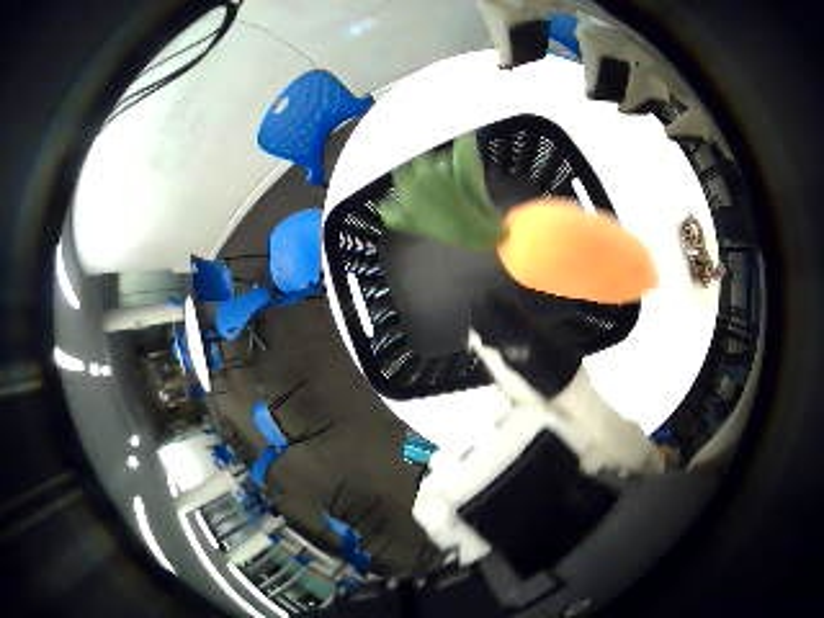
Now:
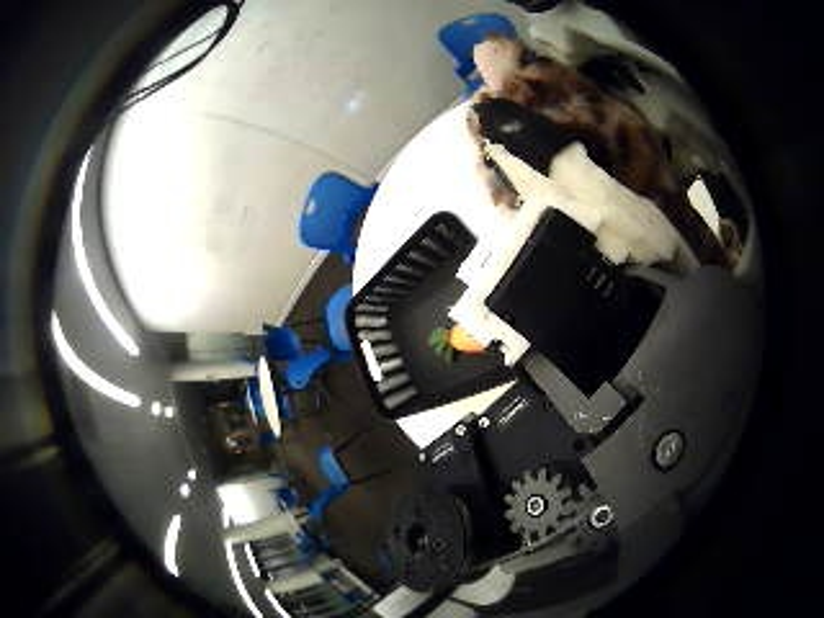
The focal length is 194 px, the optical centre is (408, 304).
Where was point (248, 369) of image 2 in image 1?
[176, 312]
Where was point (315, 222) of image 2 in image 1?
[283, 125]
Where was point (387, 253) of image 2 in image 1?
[392, 160]
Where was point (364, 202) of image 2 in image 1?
[353, 113]
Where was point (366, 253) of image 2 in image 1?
[357, 157]
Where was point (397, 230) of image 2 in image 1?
[415, 135]
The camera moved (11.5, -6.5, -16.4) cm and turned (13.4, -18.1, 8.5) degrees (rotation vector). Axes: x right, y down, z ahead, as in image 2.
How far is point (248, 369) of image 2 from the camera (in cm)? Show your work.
Same point in image 1: (176, 312)
Lens distortion: too large to triangulate
Depth by eye ≈ 404.1 cm
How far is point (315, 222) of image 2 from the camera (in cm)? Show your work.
Same point in image 1: (283, 125)
Lens distortion: too large to triangulate
Depth by eye ≈ 95.7 cm
